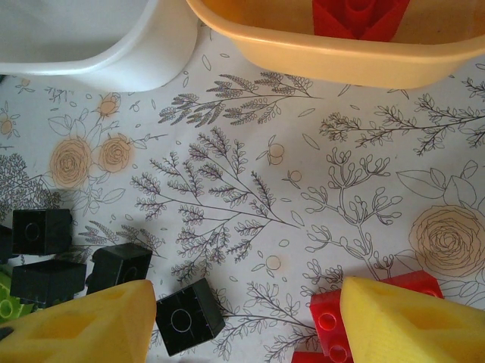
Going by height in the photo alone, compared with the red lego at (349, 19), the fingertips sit lower.
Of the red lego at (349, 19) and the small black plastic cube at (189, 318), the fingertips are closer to the small black plastic cube.
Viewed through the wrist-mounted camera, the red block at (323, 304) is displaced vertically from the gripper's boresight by 5.0 centimeters down.
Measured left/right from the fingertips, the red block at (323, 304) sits 4.0 centimeters right.
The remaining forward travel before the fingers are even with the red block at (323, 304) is 4.1 centimeters.
